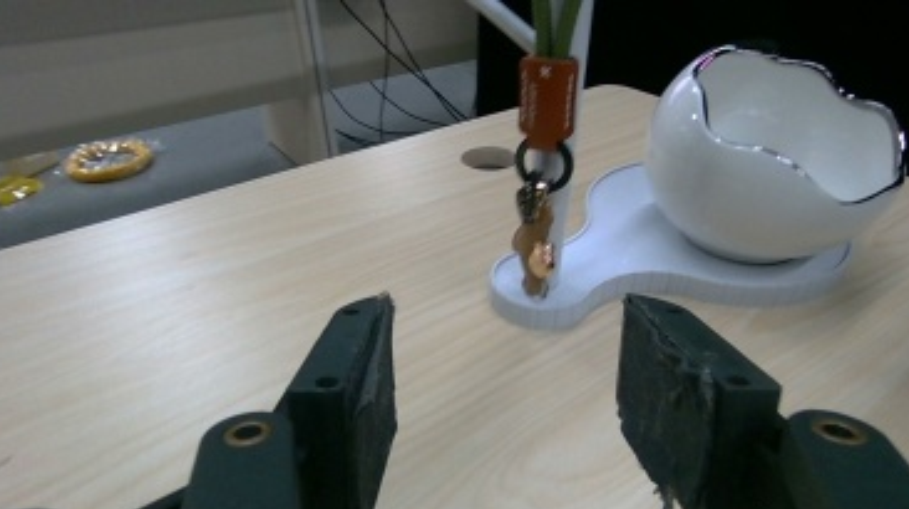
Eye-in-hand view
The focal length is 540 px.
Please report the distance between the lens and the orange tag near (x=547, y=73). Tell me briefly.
The camera sees the orange tag near (x=547, y=73) at a depth of 22.4 cm.
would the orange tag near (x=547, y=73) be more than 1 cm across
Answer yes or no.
Yes.
